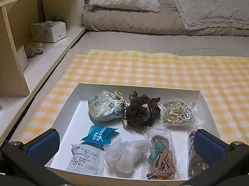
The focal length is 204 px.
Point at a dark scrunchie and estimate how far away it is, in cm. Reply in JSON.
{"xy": [143, 109], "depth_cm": 42.5}
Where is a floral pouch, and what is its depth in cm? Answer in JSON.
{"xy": [104, 105], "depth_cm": 44.9}
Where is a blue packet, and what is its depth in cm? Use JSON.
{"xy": [100, 133], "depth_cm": 39.4}
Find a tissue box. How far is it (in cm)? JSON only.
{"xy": [48, 30], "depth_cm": 84.9}
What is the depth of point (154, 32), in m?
1.018
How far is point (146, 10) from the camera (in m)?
1.055
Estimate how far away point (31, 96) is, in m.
0.519
